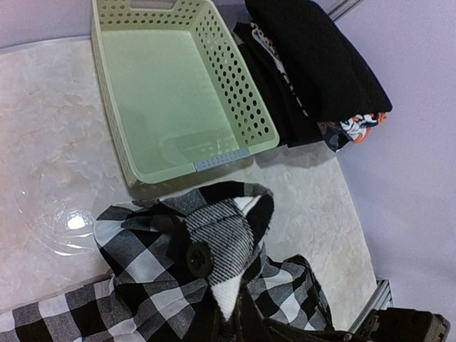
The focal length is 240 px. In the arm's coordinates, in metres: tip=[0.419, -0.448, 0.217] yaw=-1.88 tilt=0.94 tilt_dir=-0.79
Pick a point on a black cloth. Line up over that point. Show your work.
Black cloth: pixel (338, 88)
Going straight down, the gripper lands at: (136, 265)
Gap right in the picture ~ 0.186 m
Gap up in the picture ~ 0.213 m
Picture right, in the arm's axes = (cos(yaw), sin(yaw)) = (cos(-1.88), sin(-1.88)) = (-0.304, -0.953)
Picture up, in the arm's axes = (-sin(yaw), cos(yaw)) = (0.953, -0.304)
Move = gap right * picture right + gap up * picture up = 0.186 * (-0.304, -0.953) + 0.213 * (0.953, -0.304) = (0.146, -0.242) m
New position = tip + move = (0.419, -0.448) + (0.146, -0.242) = (0.565, -0.690) m
Distance to move = sqrt(0.146**2 + (-0.242)**2) = 0.283 m
Lined up already (within 0.02 m)? 0.283 >= 0.02, so no
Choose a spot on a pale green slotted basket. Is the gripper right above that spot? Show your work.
Pale green slotted basket: pixel (187, 113)
Going straight down, the gripper lands at: (136, 265)
Gap right in the picture ~ 0.058 m
Gap up in the picture ~ 0.224 m
Picture right, in the arm's axes = (cos(yaw), sin(yaw)) = (cos(-1.88), sin(-1.88)) = (-0.304, -0.953)
Picture up, in the arm's axes = (-sin(yaw), cos(yaw)) = (0.953, -0.304)
Move = gap right * picture right + gap up * picture up = 0.058 * (-0.304, -0.953) + 0.224 * (0.953, -0.304) = (0.196, -0.123) m
New position = tip + move = (0.419, -0.448) + (0.196, -0.123) = (0.615, -0.571) m
Distance to move = sqrt(0.196**2 + (-0.123)**2) = 0.231 m
Lined up (within 0.02 m)? 0.231 >= 0.02, so no
